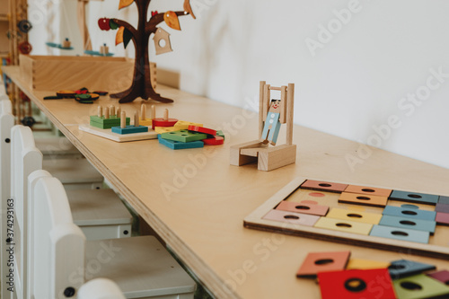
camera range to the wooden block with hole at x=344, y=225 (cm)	104.2
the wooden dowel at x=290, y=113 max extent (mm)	105
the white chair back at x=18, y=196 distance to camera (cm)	139.8
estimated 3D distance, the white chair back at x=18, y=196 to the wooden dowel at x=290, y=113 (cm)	50.3
